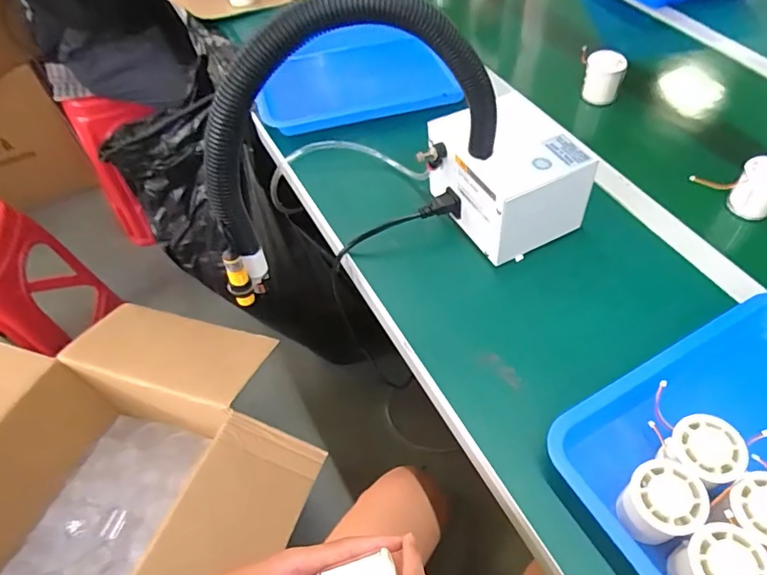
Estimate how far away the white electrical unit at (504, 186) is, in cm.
59.7
